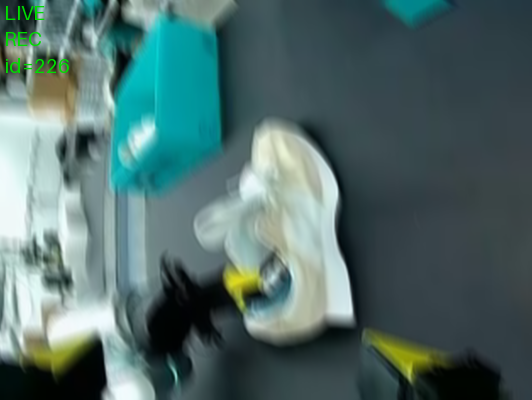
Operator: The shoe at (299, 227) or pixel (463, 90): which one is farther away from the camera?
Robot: shoe at (299, 227)
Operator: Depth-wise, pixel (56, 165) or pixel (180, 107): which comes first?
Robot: pixel (180, 107)
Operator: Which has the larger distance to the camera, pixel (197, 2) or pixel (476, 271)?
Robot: pixel (197, 2)
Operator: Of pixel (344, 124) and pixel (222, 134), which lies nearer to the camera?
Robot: pixel (344, 124)
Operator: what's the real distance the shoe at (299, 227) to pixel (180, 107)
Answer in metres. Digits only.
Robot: 0.377
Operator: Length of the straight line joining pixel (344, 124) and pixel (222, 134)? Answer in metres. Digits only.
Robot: 0.313
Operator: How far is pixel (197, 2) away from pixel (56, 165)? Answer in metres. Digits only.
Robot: 2.805
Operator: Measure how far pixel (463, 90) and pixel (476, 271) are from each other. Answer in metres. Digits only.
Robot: 0.177
